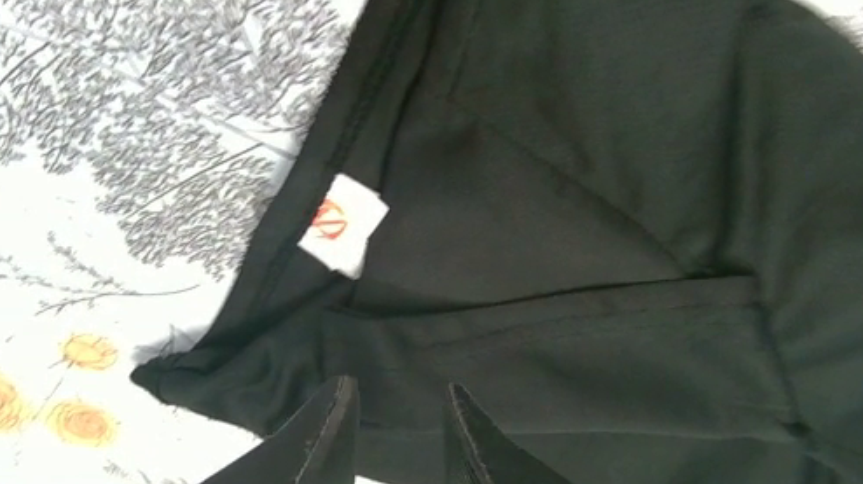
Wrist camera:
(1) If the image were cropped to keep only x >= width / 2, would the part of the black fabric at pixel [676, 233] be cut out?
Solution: no
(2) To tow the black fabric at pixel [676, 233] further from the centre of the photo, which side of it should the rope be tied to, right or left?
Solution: right
